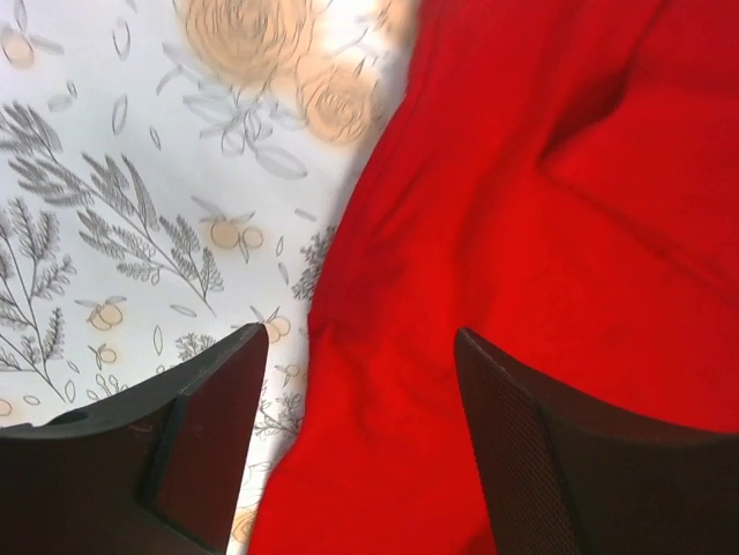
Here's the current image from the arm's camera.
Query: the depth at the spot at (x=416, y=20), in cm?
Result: 16.1
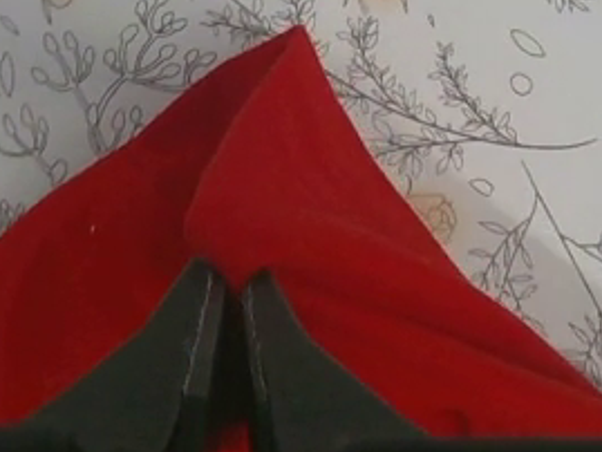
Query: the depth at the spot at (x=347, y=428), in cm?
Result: 8.2
